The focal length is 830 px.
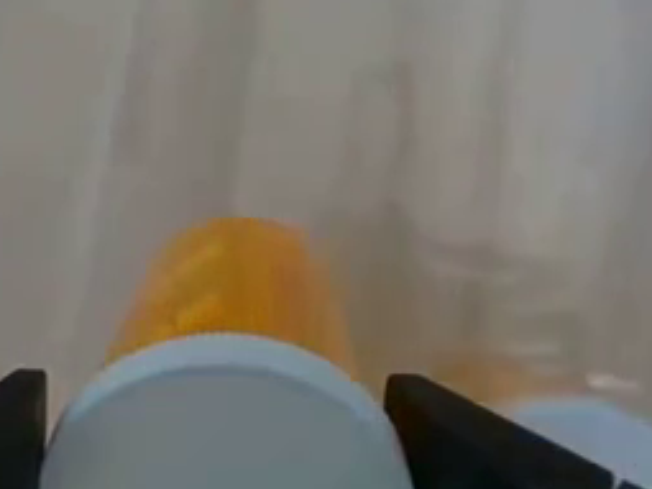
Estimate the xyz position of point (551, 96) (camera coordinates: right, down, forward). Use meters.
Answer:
(0.043, -0.029, 0.178)

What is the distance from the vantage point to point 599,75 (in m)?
0.18

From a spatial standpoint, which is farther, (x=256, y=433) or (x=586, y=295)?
(x=586, y=295)

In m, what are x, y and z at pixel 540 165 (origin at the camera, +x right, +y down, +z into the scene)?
(0.041, -0.016, 0.178)

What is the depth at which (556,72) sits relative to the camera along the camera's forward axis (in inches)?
7.02

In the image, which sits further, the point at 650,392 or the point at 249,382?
the point at 650,392

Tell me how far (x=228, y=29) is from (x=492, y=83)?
0.06 meters

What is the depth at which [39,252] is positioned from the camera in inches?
7.03

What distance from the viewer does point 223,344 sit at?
0.08 metres

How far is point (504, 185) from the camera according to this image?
0.584 ft

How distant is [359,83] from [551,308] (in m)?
0.06

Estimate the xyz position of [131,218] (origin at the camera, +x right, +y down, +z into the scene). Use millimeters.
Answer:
(-43, -6, 178)

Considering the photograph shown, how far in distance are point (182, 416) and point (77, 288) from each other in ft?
0.36

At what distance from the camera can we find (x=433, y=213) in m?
0.18

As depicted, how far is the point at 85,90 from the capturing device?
0.18m

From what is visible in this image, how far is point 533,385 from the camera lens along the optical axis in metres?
0.18

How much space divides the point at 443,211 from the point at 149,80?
6.8 centimetres

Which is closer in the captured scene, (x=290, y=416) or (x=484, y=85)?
(x=290, y=416)

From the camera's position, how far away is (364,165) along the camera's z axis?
0.18 m

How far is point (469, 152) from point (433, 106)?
0.01m

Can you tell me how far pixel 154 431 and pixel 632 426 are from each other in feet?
0.34
